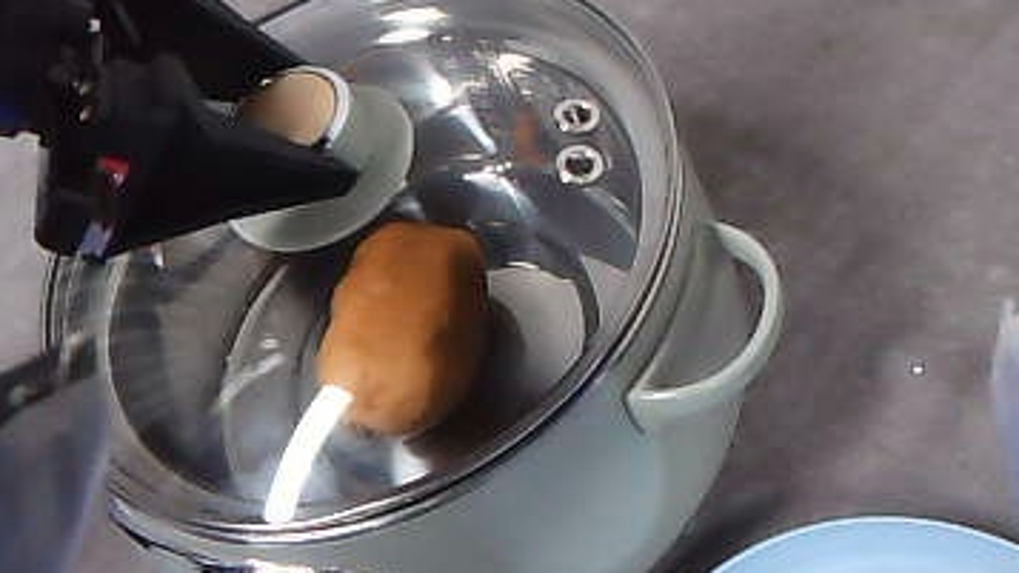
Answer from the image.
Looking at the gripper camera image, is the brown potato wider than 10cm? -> No.
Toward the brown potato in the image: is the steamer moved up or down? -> Up.
